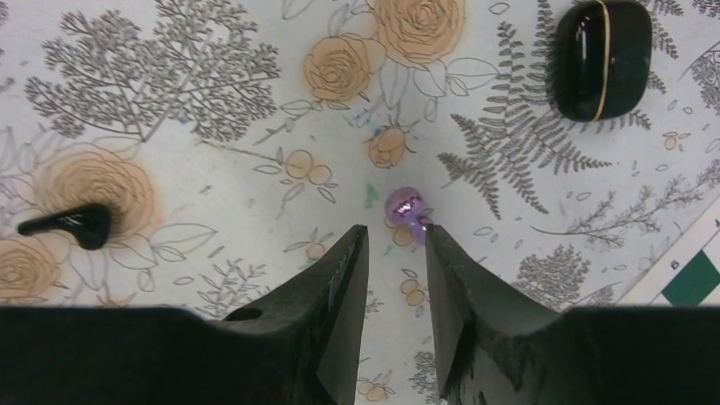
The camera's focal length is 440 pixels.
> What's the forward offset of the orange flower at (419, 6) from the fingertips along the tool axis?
Roughly 3 in ahead of the tips.
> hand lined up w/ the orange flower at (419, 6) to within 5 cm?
yes
